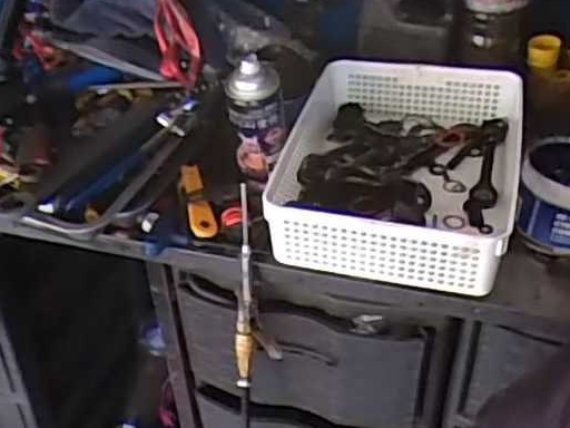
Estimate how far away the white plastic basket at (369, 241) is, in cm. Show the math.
Edges: (265, 186), (519, 186)
Actual size ≈ 29.3 cm
Apparent size = 519 - 265 = 254 px
Focal length ≈ 740 px
Depth = focal length · actual size / apparent size = 740 · 29.3 / 254 = 85.4 cm
